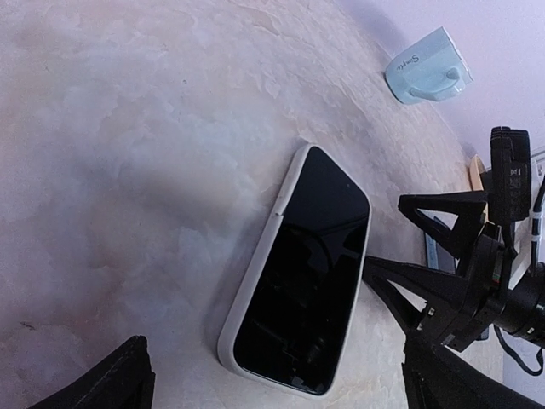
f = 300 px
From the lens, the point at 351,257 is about 19.4 centimeters away.
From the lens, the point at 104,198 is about 11.4 centimeters away.
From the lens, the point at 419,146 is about 38.5 centimeters away.
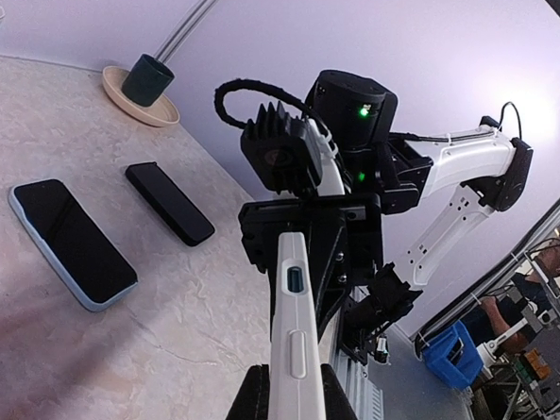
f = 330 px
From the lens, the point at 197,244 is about 45.1 centimeters away.
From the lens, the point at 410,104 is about 70.2 centimeters away.
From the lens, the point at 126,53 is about 68.0 centimeters away.
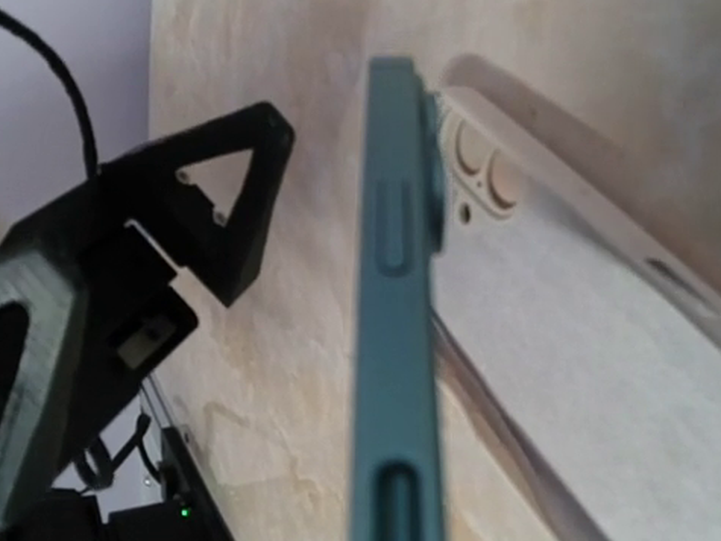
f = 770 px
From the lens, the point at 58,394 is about 17.3 centimeters away.
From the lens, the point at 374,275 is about 7.9 centimeters away.
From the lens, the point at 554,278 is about 18.7 centimeters away.
